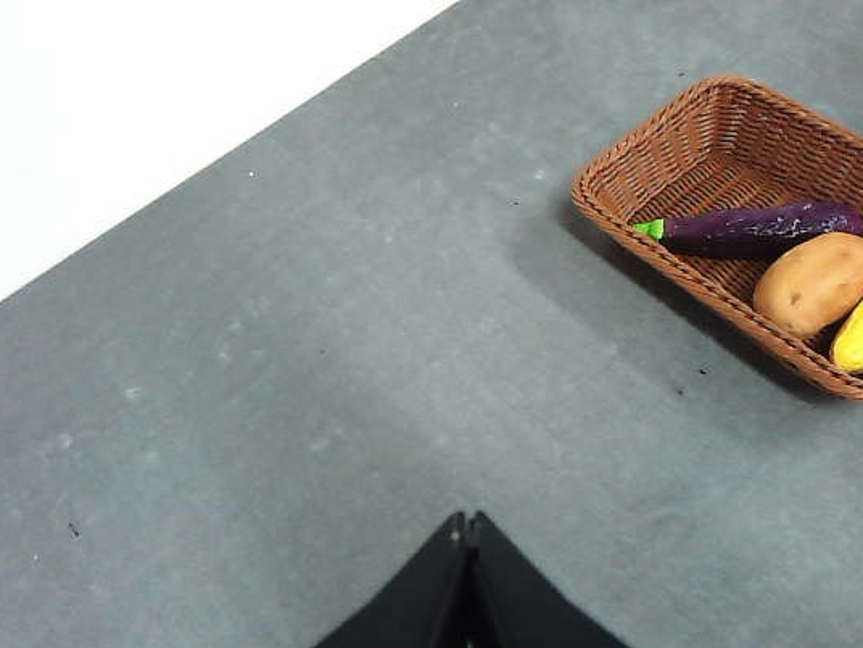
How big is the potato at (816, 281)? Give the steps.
True size ≈ 8.4 cm
Endpoints: (776, 322), (861, 237)
Size in the image = √((861 − 776)² + (322 − 237)²) = 120 px
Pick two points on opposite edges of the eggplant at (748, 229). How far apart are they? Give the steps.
True size ≈ 3.7 cm
Endpoints: (747, 209), (751, 257)
Size in the image = √((751 − 747)² + (257 − 209)²) = 48 px
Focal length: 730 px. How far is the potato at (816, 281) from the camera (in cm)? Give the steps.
Distance from the camera = focal length × true size ÷ size in the image = 730 × 8.4 ÷ 120 = 51.1 cm
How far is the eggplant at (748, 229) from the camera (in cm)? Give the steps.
Distance from the camera = focal length × true size ÷ size in the image = 730 × 3.7 ÷ 48 = 56.3 cm
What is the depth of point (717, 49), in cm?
75.2
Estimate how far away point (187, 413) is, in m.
0.62
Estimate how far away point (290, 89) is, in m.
0.79
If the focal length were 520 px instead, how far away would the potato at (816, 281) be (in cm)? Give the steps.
Distance from the camera = focal length × true size ÷ size in the image = 520 × 8.4 ÷ 120 = 36.4 cm
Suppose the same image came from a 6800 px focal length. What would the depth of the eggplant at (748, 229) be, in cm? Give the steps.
Distance from the camera = focal length × true size ÷ size in the image = 6800 × 3.7 ÷ 48 = 524.2 cm
